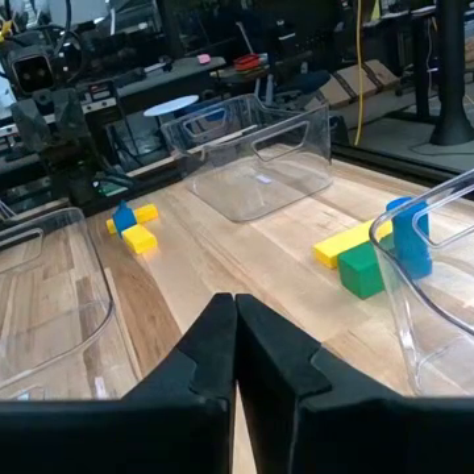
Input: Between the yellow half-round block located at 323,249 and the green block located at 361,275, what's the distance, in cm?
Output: 7.0 cm
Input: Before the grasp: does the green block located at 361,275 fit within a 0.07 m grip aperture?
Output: Yep.
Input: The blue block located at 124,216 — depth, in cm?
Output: Roughly 59.6 cm from the viewpoint.
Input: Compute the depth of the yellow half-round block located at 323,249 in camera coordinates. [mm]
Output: Estimated at 410 mm.
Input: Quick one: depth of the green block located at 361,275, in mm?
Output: Somewhere near 344 mm.
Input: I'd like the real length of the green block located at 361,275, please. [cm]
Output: That's around 4.4 cm.
